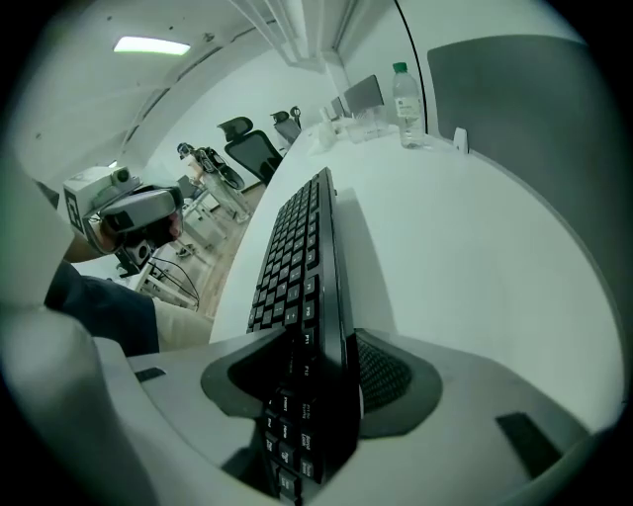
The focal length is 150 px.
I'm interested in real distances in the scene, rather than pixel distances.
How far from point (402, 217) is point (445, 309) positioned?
0.14 m

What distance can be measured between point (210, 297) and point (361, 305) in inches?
82.20

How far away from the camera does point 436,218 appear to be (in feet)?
0.56

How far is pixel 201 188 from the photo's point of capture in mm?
1897

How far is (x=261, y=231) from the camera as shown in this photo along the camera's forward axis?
319 mm

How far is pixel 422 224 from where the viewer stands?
176 millimetres

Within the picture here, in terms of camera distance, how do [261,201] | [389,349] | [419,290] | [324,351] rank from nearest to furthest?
[389,349] < [324,351] < [419,290] < [261,201]

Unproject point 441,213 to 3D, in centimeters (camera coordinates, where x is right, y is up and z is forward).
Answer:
(17.4, 5.9, 17.3)

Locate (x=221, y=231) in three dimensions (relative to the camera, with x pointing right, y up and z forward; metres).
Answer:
(-1.763, 0.440, 2.427)

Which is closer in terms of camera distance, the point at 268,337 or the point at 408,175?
the point at 268,337

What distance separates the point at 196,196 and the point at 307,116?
2.42m

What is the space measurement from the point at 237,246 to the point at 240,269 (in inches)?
82.93

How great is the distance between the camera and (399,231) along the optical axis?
18.6 cm

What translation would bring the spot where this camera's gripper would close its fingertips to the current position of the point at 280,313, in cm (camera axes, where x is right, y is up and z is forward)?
(-2.6, 0.2, 1.8)

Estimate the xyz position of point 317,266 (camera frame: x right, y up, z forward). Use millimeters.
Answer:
(0, -9, 130)

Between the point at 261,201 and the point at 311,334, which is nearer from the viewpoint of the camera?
the point at 311,334

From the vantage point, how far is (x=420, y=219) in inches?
7.16

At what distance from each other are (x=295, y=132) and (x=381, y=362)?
2715 mm

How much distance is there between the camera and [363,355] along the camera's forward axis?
90 mm

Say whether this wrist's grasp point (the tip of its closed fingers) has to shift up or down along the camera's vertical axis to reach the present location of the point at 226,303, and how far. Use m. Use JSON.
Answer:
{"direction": "down", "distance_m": 0.029}

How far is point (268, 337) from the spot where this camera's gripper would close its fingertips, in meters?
0.03

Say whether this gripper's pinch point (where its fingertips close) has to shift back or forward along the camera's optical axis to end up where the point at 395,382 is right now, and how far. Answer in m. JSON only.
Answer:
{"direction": "back", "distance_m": 0.051}

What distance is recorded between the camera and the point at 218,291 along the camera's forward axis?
64.56 inches

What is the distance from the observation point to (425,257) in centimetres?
15.1

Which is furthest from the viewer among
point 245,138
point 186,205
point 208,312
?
point 186,205

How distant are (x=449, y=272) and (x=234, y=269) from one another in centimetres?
33.8

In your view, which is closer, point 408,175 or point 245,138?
point 408,175
